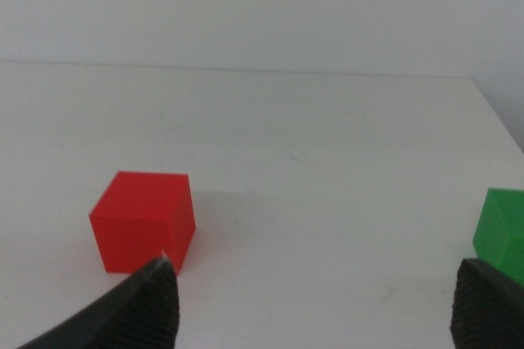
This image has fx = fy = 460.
Question: In a per-half count of items, which half's total, left or right, does the red cube seen at (x=143, y=211) add to?
Answer: Left

Question: If the gripper swept sideways toward the red cube seen at (x=143, y=211), which of its sides, left or right, would the gripper reach first, as seen from the camera?
Answer: Right

